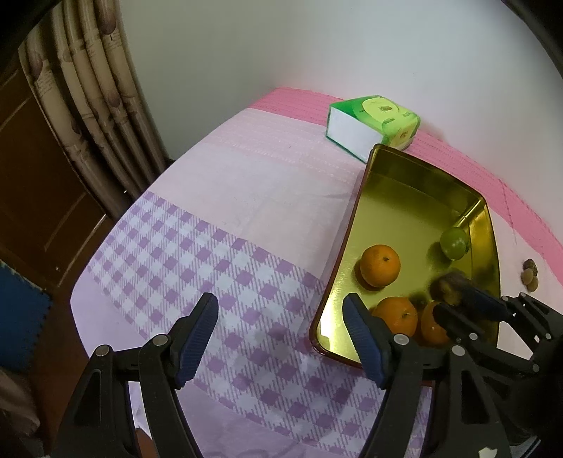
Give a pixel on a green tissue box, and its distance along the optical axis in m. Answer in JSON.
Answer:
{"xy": [373, 127], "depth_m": 0.230}

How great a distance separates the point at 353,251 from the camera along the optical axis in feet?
0.669

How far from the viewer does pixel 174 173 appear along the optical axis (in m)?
0.271

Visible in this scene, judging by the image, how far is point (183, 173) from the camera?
270 mm

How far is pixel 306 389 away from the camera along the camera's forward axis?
144mm

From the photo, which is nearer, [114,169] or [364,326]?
[364,326]

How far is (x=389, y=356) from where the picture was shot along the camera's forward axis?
0.066 meters

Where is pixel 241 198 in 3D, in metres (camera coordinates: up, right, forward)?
(0.047, -0.044, 0.243)

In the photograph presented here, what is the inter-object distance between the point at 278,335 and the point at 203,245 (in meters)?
0.116

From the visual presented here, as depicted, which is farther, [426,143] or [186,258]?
[426,143]

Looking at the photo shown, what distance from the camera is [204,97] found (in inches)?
21.95

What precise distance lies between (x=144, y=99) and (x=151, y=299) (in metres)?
0.941

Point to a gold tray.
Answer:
(359, 211)

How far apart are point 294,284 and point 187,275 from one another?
10.3 centimetres

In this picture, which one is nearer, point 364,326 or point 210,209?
point 364,326

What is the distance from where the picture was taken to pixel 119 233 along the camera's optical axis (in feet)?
0.727

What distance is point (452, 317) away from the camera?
0.118 meters

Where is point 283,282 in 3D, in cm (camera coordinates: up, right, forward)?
(-3.8, 0.3, 19.0)

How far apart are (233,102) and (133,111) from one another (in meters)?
0.514
